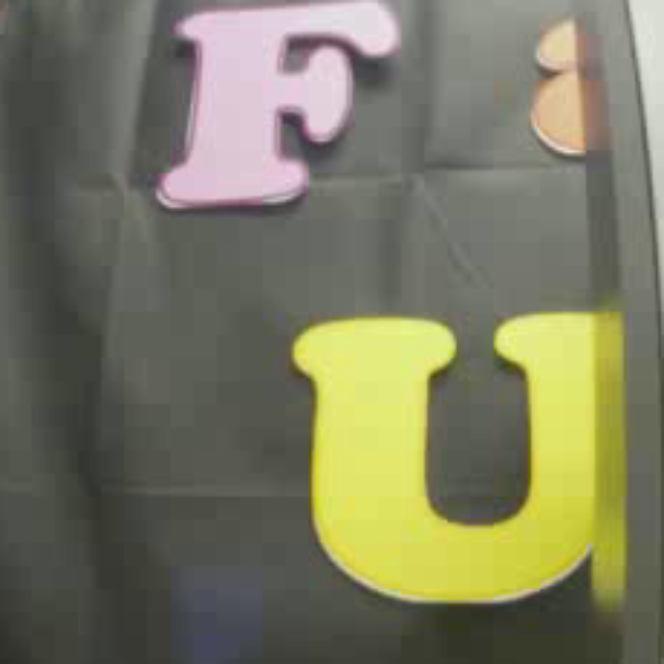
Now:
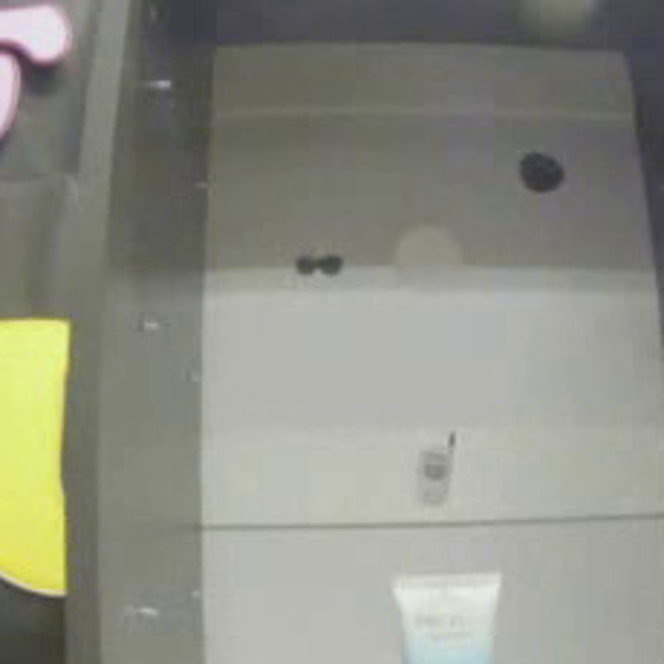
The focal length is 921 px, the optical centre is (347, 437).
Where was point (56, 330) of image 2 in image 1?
[425, 330]
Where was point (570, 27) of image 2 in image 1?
out of view
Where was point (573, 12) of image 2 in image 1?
out of view
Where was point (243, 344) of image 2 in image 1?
out of view
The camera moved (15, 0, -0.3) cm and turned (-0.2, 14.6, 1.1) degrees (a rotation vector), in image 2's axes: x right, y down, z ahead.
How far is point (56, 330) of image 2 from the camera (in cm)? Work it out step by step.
Same point in image 1: (425, 330)
Lens distortion: too large to triangulate
Depth by eye ≈ 98.8 cm
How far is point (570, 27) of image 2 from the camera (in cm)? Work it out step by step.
Same point in image 1: out of view, so can't triangulate
Depth by eye ≈ 71.8 cm
